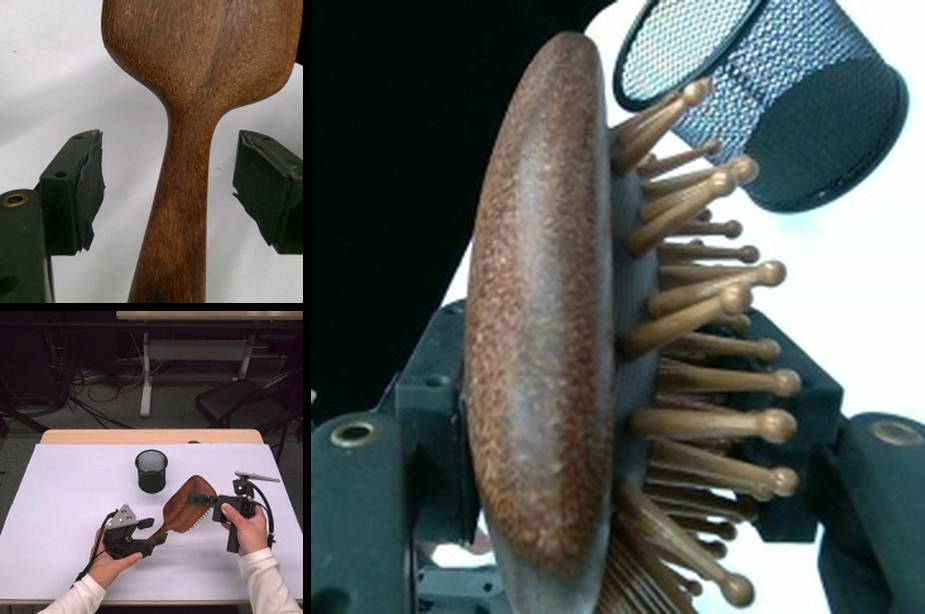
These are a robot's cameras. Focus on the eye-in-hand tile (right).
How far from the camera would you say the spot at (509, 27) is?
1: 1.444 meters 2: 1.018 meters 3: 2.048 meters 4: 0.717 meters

1: 1.444 meters

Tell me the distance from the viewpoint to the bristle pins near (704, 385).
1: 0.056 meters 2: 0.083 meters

2: 0.083 meters

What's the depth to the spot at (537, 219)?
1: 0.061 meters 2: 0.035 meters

1: 0.061 meters

